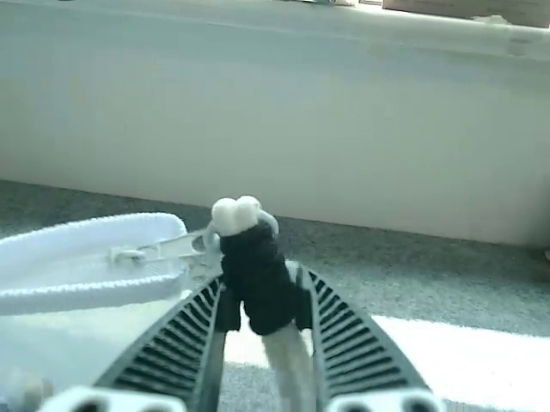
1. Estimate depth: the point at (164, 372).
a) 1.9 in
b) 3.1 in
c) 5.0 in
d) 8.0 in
b
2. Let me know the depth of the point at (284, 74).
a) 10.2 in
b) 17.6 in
b
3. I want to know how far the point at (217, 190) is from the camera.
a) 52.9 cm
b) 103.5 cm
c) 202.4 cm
a
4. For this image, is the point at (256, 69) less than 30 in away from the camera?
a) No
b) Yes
b
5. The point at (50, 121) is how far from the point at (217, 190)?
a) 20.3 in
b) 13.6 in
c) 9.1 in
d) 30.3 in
c
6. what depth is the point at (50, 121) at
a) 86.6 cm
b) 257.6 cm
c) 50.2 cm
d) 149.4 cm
c
